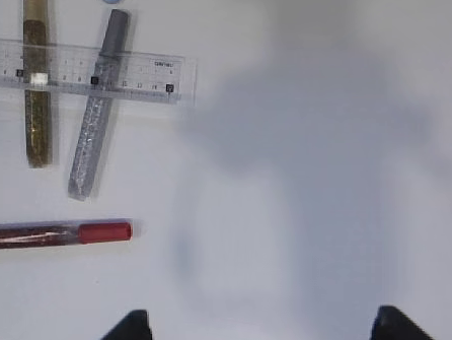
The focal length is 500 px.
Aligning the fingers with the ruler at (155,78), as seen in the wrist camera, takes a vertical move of 1.8cm up.
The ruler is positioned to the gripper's left.
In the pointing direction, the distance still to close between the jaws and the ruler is 25.5cm.
